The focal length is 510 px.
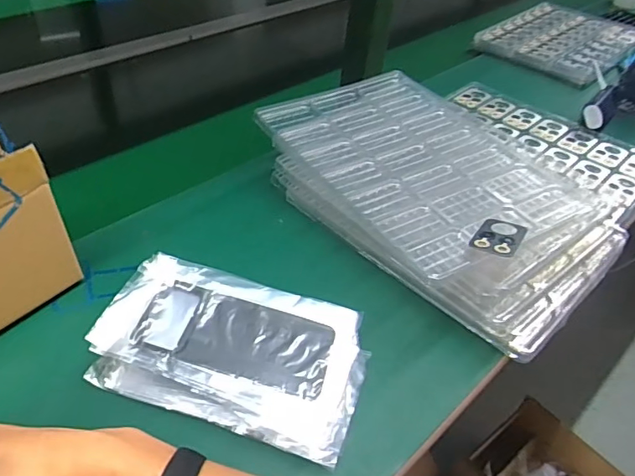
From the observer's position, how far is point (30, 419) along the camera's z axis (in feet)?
1.273

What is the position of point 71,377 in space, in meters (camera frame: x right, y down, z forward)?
(-0.202, 0.115, 0.406)

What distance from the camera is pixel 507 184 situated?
547 millimetres

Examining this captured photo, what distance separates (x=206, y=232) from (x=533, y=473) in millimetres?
845

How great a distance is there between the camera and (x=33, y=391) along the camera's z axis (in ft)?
1.317

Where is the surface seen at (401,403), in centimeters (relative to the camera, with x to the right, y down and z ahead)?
(6.9, 13.7, 42.7)

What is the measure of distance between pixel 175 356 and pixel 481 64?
0.758m

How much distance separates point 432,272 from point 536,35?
758 mm

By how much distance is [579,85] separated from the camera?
0.870 m

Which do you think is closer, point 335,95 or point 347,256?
point 347,256

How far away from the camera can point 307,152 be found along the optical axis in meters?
0.563

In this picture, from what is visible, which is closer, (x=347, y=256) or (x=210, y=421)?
(x=210, y=421)

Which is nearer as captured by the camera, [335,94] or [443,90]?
[335,94]

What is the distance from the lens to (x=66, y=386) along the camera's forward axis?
40.2cm

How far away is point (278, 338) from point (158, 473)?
0.477 feet

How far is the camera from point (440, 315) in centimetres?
49.5

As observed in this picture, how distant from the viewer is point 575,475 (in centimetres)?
101.6

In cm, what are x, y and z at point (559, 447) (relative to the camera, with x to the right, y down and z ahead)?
(47.1, 41.1, 102.5)

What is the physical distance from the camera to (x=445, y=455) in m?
0.976

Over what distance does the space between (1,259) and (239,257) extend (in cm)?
22.1

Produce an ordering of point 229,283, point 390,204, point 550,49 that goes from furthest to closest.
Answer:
point 550,49, point 390,204, point 229,283

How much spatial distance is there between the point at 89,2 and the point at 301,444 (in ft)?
4.004

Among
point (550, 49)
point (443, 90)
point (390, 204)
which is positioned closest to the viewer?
point (390, 204)
